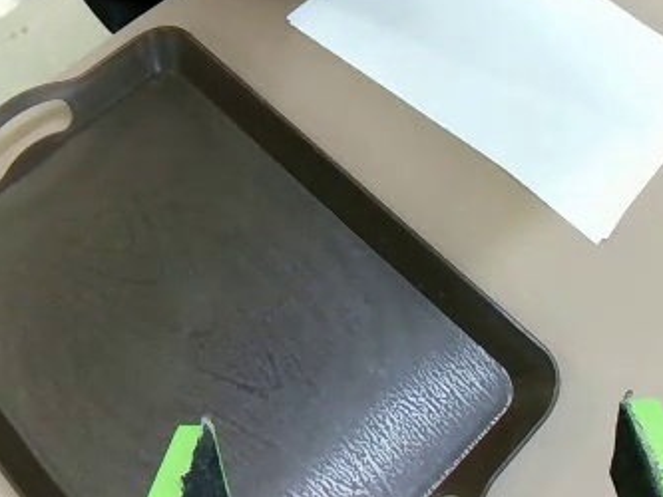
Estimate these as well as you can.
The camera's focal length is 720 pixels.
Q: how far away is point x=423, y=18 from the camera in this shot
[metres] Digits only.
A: 0.562
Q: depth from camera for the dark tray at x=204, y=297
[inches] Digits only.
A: 18.0
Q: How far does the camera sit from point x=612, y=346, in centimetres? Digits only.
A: 45.2
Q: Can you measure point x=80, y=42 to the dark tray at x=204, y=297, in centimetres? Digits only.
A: 142.0
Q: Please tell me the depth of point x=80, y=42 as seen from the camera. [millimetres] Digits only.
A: 1656
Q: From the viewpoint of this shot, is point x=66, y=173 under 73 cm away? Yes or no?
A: yes
